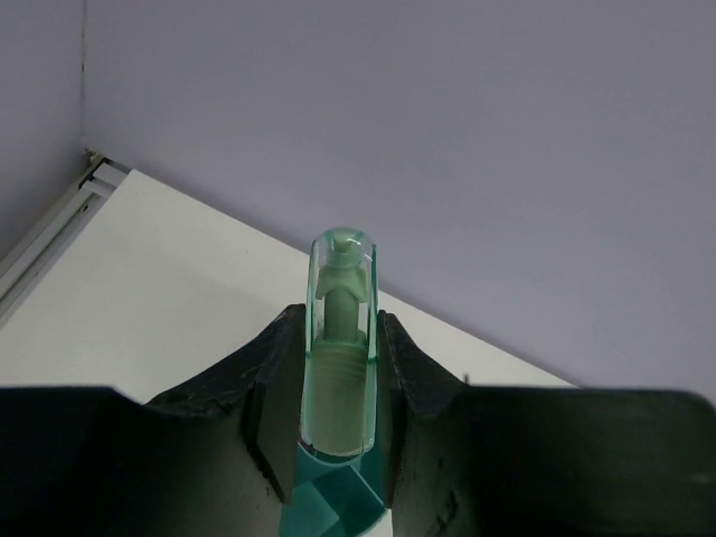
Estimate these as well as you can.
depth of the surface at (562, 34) Roughly 30.1 centimetres from the viewpoint.
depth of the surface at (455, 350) Roughly 53.8 centimetres from the viewpoint.
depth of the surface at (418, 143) Roughly 38.5 centimetres from the viewpoint.
